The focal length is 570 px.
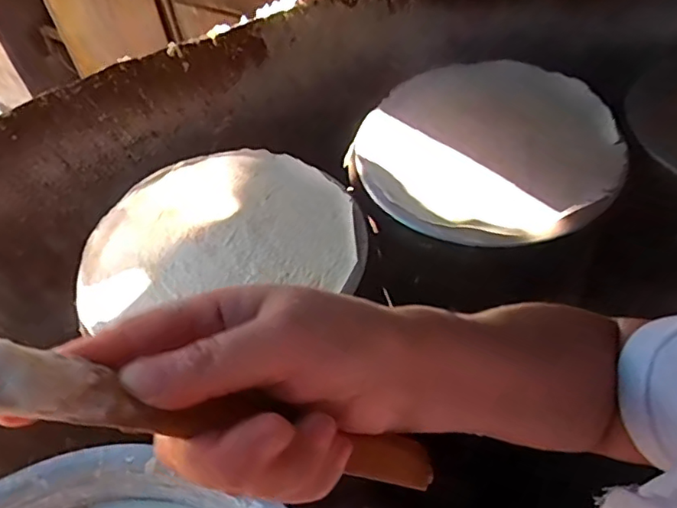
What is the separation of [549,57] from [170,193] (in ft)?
2.657

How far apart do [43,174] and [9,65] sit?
192.9 cm

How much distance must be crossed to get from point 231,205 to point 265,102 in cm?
32.2

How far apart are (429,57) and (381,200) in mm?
520

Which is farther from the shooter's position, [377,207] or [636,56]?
[636,56]

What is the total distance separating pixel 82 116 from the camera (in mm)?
900

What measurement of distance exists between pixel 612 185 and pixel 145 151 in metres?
0.761

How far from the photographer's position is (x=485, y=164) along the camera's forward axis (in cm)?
83.1

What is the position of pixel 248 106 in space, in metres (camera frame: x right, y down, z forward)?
(-0.166, -0.272, 1.055)

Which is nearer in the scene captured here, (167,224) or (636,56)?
(167,224)

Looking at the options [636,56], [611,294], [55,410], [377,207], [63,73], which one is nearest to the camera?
[55,410]

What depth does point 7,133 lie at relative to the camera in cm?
82.9

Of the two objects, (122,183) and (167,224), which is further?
(122,183)

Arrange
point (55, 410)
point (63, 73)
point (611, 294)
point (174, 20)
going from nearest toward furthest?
point (55, 410)
point (611, 294)
point (174, 20)
point (63, 73)

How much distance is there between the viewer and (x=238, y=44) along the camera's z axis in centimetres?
95.5

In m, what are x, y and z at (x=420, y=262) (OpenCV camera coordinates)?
(0.117, 0.012, 0.816)

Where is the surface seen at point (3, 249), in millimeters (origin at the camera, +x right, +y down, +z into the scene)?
(-548, -7, 932)

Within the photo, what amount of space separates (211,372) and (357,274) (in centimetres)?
53.8

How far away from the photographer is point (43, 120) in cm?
85.4

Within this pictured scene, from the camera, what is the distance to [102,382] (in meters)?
0.185

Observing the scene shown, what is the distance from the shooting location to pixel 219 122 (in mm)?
1049

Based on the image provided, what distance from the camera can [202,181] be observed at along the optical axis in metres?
0.869

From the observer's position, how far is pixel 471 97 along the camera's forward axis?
904 mm
